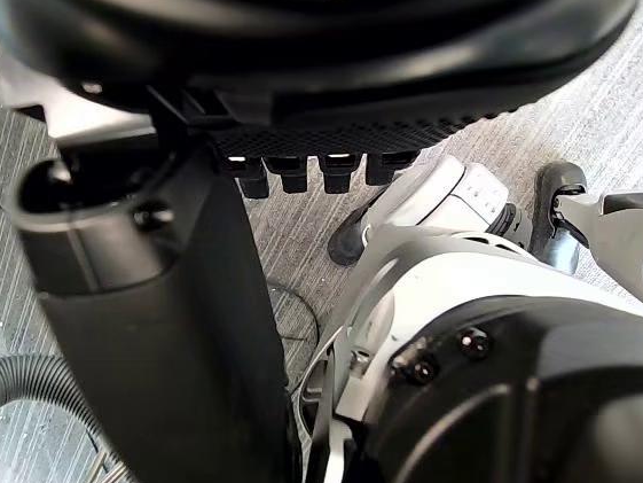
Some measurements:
1. how far away is the spot at pixel 551,130 from the camera in this shot
[metres]
0.560 m
2. What distance is the spot at pixel 316,212 from the camera at, in metres?
0.645 m
3. From this vantage point, how far off is the spot at pixel 238,150, in metres?
0.079 m
4. Please identify which of the spot at pixel 492,321 and the spot at pixel 518,462 is nearest the camera.
the spot at pixel 518,462
5. Let me check the distance from the spot at pixel 551,130 to the spot at pixel 290,405. [metres]
0.631 m
6. How far is the spot at pixel 535,235 to the spot at pixel 238,150, in metres?
0.623 m
